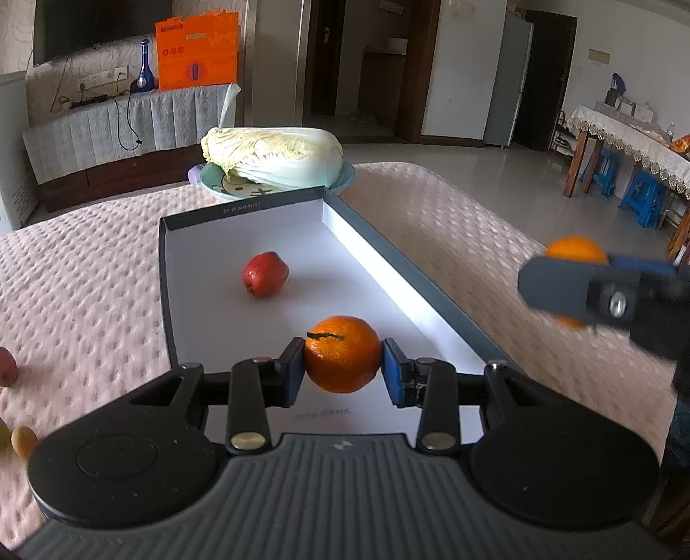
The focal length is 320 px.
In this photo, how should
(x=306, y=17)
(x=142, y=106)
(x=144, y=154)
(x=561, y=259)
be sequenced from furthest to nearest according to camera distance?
(x=306, y=17)
(x=144, y=154)
(x=142, y=106)
(x=561, y=259)

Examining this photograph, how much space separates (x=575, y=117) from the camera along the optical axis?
175.8 cm

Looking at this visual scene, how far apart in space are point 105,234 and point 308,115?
79.80 inches

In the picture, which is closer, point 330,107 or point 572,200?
point 572,200

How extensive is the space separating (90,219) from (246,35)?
5.893ft

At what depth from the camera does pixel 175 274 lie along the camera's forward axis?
258mm

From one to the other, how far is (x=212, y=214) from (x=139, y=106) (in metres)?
1.454

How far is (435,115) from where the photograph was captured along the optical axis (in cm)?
242.7

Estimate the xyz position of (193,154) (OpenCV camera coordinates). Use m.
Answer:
(-0.785, -0.603, 1.474)

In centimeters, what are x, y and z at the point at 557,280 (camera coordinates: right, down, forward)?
(6.8, 0.3, 8.7)

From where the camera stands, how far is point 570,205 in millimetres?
2035

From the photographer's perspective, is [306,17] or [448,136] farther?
[448,136]

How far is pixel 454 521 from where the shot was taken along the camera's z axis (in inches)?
1.48

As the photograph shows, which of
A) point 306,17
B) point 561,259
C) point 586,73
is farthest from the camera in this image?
point 586,73

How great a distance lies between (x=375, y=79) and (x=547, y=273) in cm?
341.6

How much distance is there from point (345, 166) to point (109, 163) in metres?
1.528

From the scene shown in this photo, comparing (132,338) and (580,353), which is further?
(580,353)

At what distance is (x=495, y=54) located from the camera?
2.198m

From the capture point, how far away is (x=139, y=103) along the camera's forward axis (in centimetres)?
117.5

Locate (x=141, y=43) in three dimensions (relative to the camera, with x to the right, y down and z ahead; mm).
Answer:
(-1117, -1251, 1166)

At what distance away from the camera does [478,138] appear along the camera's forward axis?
2.760m

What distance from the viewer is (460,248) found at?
0.346 m

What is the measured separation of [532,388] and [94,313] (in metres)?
0.307
